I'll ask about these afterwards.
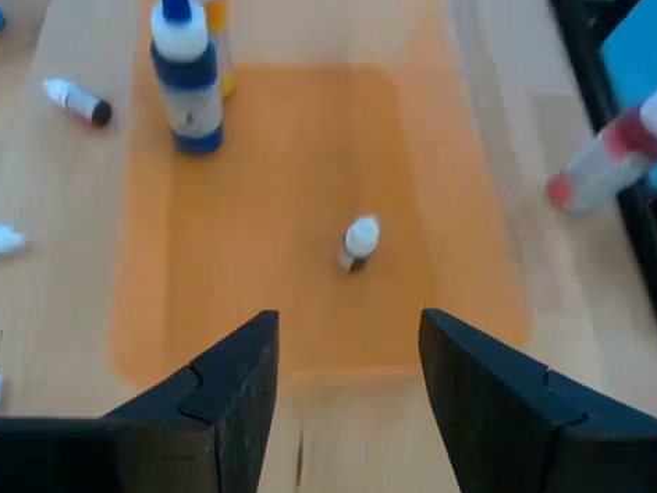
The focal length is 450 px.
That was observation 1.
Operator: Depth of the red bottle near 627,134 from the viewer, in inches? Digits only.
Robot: 10.5
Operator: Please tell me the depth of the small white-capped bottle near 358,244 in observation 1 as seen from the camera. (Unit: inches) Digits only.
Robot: 9.9
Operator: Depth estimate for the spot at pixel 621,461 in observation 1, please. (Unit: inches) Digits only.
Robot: 1.8
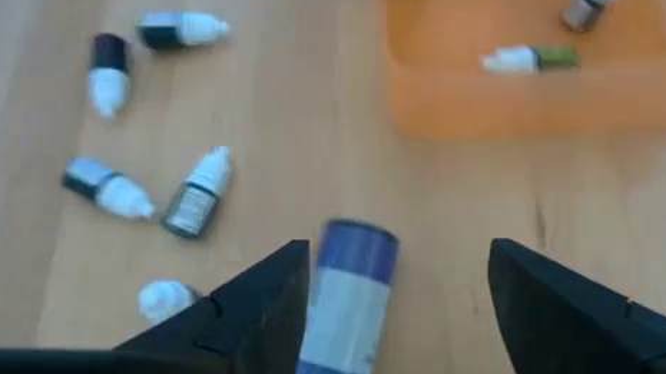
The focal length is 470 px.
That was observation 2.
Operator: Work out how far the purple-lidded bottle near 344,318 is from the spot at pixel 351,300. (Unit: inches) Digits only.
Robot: 0.3
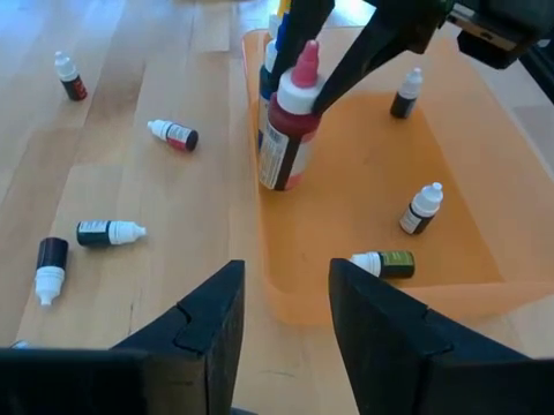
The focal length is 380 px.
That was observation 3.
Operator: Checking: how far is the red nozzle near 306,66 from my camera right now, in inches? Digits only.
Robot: 8.6
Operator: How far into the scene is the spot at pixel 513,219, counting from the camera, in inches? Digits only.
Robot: 11.4
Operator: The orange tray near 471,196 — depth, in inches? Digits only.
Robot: 12.6
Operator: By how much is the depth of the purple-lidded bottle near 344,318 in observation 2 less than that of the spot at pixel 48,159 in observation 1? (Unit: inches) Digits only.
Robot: 4.0
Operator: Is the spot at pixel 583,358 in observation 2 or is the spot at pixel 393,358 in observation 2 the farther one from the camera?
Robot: spot at pixel 393,358 in observation 2
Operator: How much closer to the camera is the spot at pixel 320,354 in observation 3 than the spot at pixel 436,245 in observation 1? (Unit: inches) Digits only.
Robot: 2.5
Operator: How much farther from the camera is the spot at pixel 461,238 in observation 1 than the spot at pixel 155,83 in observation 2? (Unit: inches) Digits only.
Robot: 1.7
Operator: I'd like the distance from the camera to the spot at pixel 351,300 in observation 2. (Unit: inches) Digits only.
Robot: 7.1
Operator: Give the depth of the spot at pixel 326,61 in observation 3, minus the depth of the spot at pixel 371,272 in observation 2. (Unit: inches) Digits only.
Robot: 6.9
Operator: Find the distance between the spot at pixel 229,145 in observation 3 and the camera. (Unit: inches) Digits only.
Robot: 13.4
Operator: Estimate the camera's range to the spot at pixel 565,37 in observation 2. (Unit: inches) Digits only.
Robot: 10.4
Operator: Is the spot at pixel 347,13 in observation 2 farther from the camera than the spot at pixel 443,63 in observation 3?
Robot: nope
